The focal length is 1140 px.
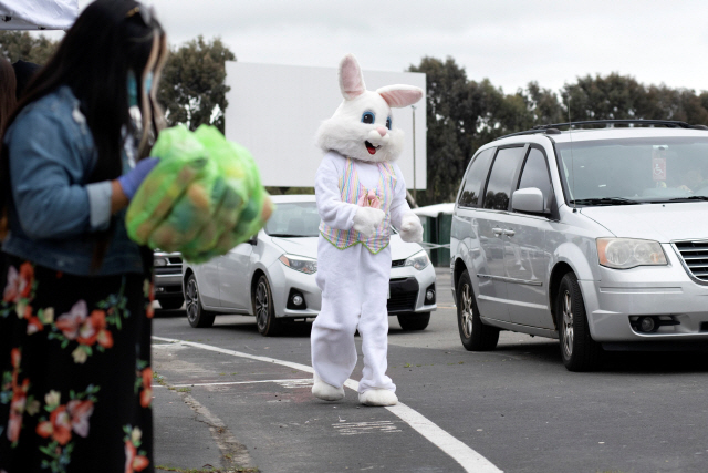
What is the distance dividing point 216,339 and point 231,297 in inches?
48.4

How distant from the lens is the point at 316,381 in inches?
296

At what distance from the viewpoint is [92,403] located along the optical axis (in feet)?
9.91

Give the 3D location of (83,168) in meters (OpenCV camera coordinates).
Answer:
(-0.70, -0.18, 2.97)

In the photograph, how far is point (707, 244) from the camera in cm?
793

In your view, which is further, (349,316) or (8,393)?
(349,316)

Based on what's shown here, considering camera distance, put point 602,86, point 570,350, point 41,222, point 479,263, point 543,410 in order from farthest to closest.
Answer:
point 602,86 > point 479,263 > point 570,350 > point 543,410 > point 41,222

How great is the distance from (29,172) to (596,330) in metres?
5.79

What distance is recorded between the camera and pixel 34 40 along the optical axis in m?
56.0

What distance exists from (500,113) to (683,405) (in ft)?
225

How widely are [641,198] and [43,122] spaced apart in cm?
653

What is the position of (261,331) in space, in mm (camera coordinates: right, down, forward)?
(-1072, 1104, 13258)

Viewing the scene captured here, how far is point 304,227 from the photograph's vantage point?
13.6 meters

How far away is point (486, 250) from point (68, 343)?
7.32 metres

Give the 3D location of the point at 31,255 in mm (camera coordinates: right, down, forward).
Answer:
(-845, 49, 2996)

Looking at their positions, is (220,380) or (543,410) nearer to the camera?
(543,410)

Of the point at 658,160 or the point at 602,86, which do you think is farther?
the point at 602,86

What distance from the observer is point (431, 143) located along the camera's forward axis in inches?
2842

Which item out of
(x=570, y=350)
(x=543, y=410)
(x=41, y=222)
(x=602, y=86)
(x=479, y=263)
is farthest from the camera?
(x=602, y=86)

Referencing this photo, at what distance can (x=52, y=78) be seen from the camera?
9.96 ft

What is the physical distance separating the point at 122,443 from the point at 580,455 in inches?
116

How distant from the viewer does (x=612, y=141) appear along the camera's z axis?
30.6 feet

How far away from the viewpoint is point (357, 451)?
5.73m
